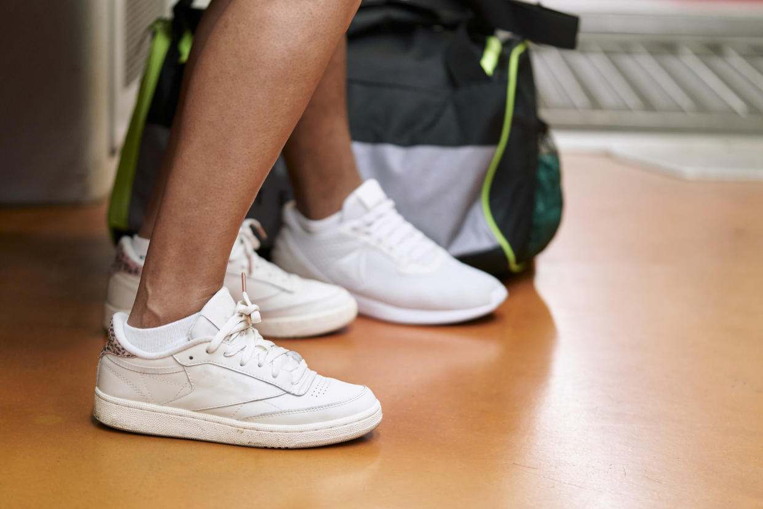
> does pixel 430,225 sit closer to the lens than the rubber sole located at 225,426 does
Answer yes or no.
no
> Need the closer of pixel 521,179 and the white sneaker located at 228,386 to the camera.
the white sneaker located at 228,386
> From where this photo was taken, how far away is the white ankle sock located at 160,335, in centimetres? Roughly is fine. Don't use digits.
one hundred five centimetres
